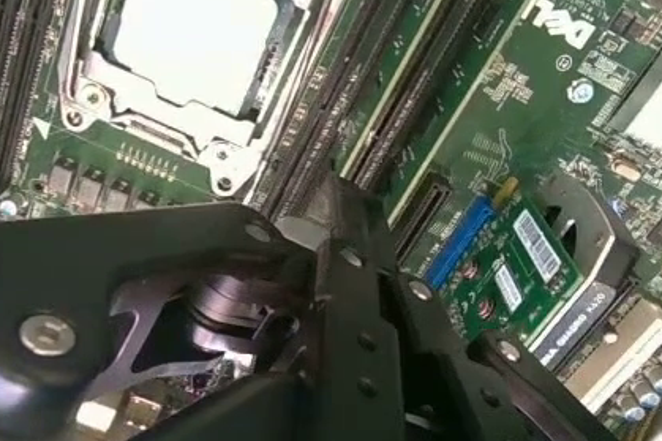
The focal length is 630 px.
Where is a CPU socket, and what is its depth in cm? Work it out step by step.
Location: (198, 24)
Endpoints: (71, 2), (318, 56)
Apparent size = √((318 − 71)² + (56 − 2)²) = 253 px
Physical size ≈ 7.9 cm
Distance = focal length × physical size ÷ apparent size = 630 × 7.9 ÷ 253 = 19.7 cm
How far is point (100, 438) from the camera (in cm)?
25.4
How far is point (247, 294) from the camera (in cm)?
11.5
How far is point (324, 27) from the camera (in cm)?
19.5
